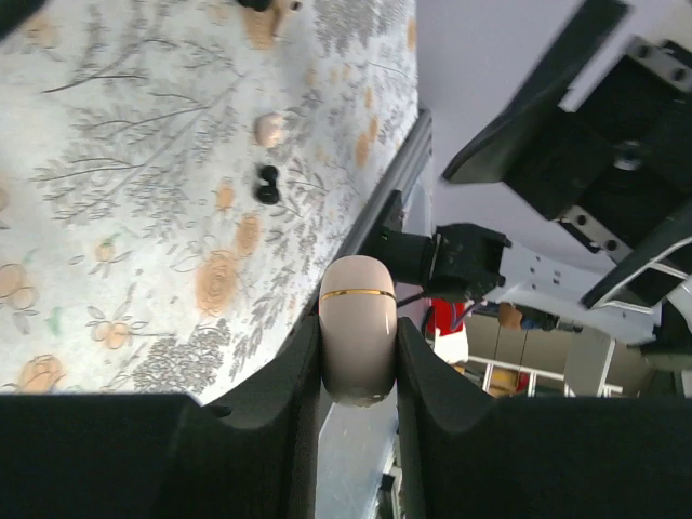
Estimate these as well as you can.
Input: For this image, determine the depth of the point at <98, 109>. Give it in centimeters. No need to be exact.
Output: about 20 centimeters
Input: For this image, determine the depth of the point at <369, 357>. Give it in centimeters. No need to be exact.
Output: about 12 centimeters
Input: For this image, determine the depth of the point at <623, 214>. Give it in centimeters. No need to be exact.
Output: about 24 centimeters
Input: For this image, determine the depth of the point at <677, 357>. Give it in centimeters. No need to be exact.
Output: about 49 centimeters
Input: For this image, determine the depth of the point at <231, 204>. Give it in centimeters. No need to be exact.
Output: about 30 centimeters
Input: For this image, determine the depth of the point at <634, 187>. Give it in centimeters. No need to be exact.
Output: about 23 centimeters
